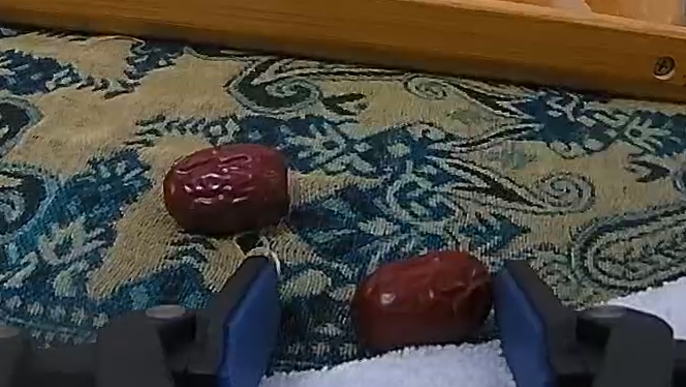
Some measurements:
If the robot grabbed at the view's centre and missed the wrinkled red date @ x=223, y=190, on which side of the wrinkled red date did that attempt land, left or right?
right

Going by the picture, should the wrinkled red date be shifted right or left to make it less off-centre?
right

